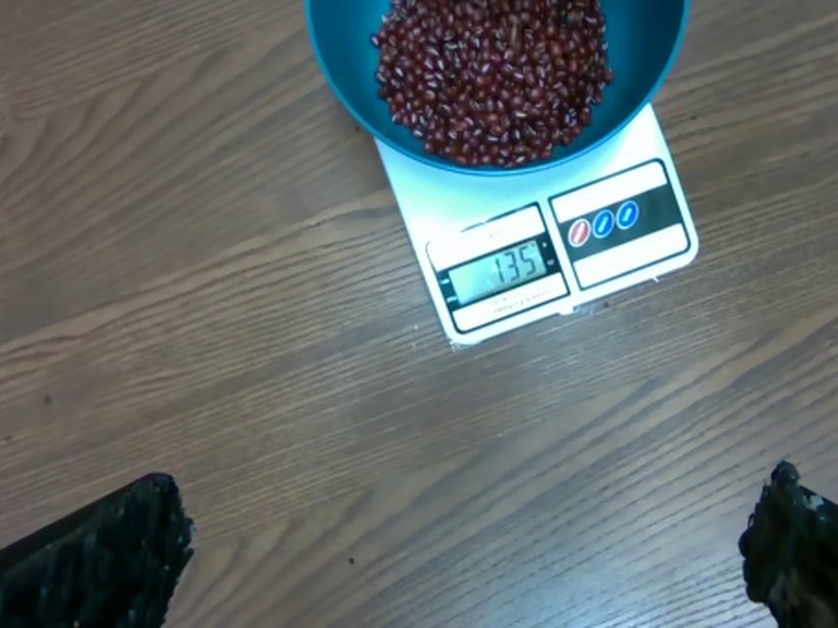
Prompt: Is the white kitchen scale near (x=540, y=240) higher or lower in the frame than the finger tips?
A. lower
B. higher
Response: B

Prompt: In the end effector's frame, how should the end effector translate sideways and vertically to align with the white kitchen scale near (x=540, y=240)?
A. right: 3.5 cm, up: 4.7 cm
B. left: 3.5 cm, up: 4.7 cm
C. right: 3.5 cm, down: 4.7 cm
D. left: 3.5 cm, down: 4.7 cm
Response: C

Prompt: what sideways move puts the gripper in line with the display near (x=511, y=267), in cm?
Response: Right: 1.8 cm.

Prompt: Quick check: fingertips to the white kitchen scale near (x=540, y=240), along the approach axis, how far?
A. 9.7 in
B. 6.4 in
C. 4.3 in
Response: A

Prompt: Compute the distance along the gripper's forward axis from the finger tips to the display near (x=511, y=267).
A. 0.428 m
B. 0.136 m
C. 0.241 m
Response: C

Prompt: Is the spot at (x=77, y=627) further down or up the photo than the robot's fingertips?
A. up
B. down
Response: B

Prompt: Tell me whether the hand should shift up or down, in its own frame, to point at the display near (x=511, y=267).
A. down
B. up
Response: A

